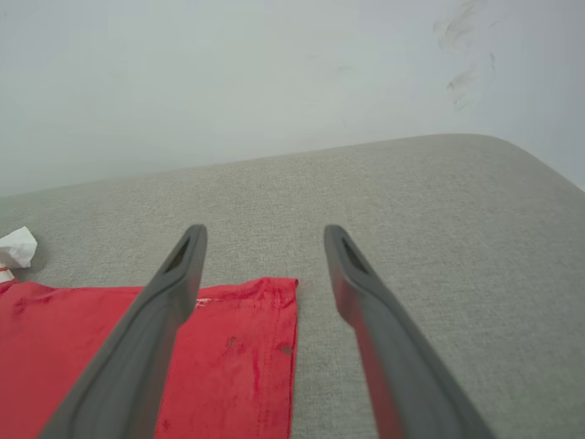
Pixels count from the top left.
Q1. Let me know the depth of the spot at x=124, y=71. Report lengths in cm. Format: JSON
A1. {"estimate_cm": 49.1}

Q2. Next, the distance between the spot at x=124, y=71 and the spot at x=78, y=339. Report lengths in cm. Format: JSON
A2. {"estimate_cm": 47.2}

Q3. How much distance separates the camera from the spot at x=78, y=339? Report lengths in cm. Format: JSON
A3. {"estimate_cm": 21.0}

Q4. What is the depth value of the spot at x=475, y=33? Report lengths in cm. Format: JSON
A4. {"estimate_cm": 50.8}

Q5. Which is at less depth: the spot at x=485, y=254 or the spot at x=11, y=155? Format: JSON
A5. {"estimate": "spot at x=485, y=254"}

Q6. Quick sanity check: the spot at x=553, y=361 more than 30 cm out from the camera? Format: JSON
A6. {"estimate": false}

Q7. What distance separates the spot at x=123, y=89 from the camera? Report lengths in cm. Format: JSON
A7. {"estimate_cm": 50.8}

